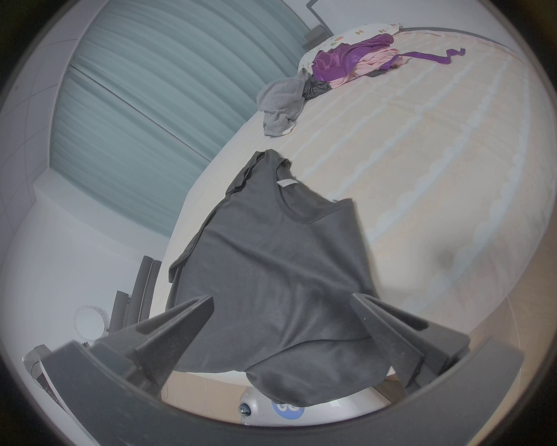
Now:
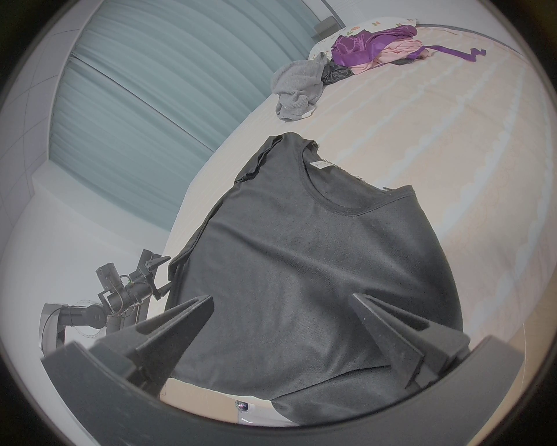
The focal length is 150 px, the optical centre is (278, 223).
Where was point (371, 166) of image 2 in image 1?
[327, 181]
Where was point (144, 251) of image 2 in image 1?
[145, 257]
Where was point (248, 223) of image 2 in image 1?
[235, 230]
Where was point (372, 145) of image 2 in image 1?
[331, 162]
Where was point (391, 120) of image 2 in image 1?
[351, 137]
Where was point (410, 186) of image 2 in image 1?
[349, 199]
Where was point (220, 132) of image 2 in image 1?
[216, 142]
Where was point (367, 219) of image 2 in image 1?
[316, 227]
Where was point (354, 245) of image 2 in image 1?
[305, 247]
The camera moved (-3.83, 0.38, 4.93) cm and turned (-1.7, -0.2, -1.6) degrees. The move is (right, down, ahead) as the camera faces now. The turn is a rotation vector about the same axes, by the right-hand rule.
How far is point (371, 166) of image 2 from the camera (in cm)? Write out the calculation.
In image 1: (327, 181)
Lens distortion: too large to triangulate
Depth ≈ 15.6 cm
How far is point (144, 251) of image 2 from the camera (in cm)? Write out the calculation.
In image 1: (145, 257)
Lens distortion: too large to triangulate
Depth ≈ 176.9 cm
